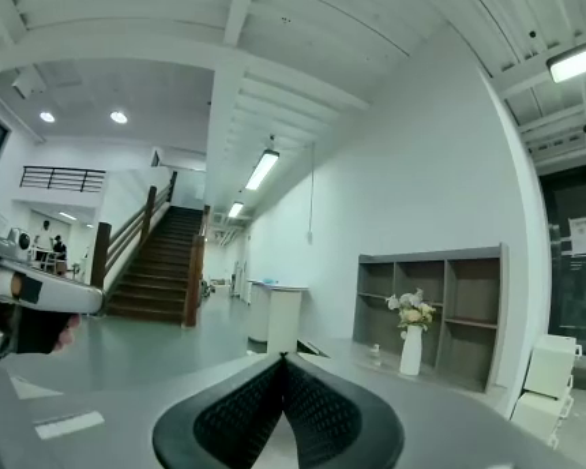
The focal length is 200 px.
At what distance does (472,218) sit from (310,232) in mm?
1687

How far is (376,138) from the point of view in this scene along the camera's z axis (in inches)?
61.41

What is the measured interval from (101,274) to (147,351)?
153.6 cm

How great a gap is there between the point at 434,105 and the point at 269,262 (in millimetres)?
3087

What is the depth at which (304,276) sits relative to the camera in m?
2.32

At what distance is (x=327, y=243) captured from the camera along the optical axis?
2.00m

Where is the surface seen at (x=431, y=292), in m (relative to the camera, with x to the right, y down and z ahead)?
(0.744, 0.297, 0.963)

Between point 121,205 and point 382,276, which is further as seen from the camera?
point 121,205

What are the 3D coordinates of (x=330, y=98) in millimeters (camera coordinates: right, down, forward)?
(391, -1399, 1929)

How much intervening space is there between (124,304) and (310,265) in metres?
2.77

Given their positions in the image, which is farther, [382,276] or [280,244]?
[280,244]

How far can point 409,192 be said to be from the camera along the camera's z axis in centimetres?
121.5

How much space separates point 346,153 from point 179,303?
2.96 metres

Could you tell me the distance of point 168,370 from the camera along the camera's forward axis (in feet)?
4.07

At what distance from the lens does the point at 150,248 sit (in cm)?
354.0

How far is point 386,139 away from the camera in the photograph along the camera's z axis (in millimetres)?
1457

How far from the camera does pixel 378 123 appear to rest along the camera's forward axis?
1.56 metres

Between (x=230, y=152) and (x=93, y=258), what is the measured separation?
98.51 inches

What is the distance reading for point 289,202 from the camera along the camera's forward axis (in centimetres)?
313.0

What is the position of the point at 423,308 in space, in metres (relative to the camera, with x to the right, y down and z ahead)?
(0.567, 0.311, 0.775)

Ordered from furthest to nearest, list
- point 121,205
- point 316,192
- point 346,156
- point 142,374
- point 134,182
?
point 134,182 > point 121,205 > point 316,192 > point 346,156 > point 142,374

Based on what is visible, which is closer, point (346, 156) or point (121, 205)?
point (346, 156)

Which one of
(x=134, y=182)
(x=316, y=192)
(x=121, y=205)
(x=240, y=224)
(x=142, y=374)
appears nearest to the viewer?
(x=142, y=374)
